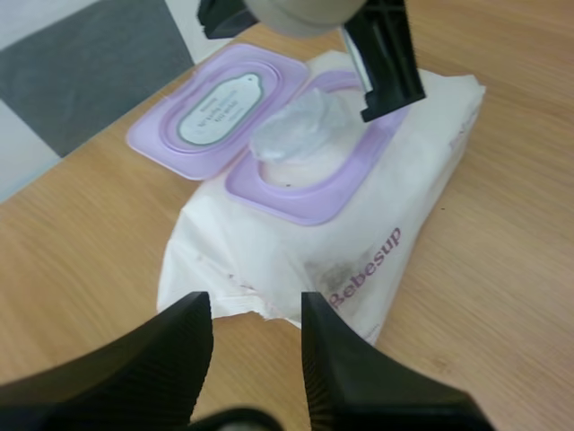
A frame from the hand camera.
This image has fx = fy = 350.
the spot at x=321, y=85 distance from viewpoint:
203mm
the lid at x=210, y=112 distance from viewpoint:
215mm
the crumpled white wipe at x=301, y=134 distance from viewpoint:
183mm
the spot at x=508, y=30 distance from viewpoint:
322mm
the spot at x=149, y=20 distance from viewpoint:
310mm
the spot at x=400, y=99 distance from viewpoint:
145mm
